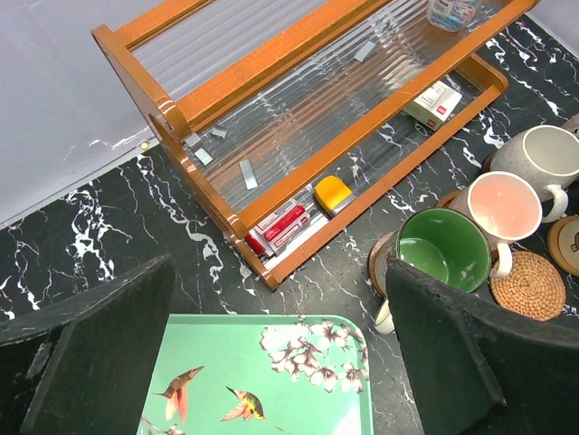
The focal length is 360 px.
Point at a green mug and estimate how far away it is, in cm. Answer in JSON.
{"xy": [437, 240], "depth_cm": 45.7}
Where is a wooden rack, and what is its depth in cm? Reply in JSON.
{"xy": [174, 120], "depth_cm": 22.7}
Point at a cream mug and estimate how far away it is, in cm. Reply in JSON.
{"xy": [541, 154], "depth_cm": 50.2}
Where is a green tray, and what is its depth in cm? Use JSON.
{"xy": [302, 364], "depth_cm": 45.1}
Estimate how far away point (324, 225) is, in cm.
51.4
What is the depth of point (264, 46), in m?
0.26
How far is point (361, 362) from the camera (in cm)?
44.7
